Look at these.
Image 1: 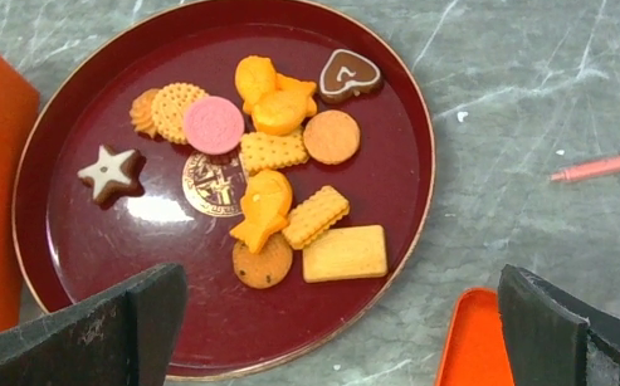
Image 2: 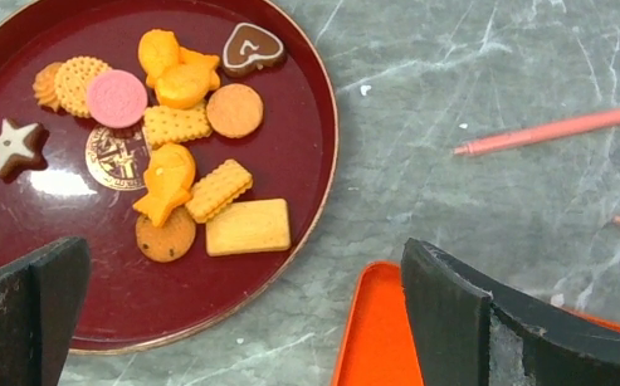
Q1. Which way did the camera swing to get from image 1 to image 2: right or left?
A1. right

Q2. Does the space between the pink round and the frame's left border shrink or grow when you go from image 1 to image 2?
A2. shrink

